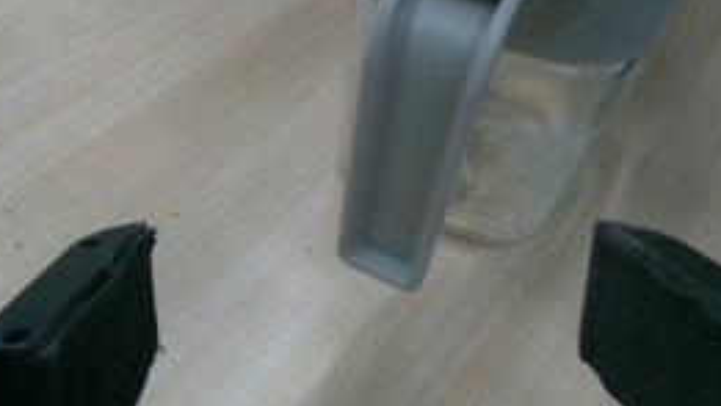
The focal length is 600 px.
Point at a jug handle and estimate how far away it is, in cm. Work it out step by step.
Pixel: (446, 12)
Endpoints: (361, 104), (467, 142)
Span in the image = √((467 - 361)² + (142 - 104)²) = 113 px
Physical span ≈ 2.2 cm
Distance from the camera = focal length · physical span / span in the image = 600 · 2.2 / 113 = 11.7 cm
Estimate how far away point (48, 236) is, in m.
0.18
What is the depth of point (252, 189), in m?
0.19
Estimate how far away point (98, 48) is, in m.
0.23
